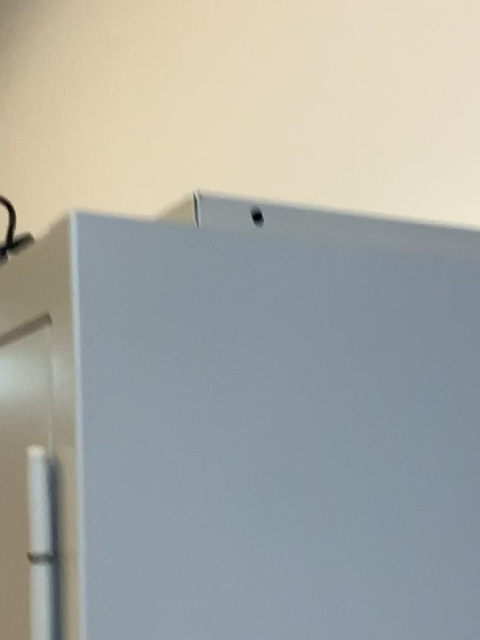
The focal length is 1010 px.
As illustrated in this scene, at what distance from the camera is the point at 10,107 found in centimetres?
227

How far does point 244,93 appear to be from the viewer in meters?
1.37

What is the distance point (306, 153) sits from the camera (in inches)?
48.8

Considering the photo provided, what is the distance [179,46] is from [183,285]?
3.85ft

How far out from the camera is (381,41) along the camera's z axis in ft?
3.65

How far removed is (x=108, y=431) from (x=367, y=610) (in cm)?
15

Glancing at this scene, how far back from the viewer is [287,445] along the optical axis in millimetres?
460

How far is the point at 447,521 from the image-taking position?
0.50 m

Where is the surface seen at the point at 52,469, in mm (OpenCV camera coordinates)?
(-87, 69, 467)

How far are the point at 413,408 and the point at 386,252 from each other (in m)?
0.08

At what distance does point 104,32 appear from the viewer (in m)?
1.81

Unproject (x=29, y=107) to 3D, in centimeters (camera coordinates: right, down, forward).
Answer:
(-44, -44, 216)

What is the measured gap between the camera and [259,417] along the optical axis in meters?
0.46

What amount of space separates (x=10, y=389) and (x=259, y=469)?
138mm

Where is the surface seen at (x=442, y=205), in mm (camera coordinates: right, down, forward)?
(202, -114, 1007)

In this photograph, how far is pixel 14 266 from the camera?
50 cm
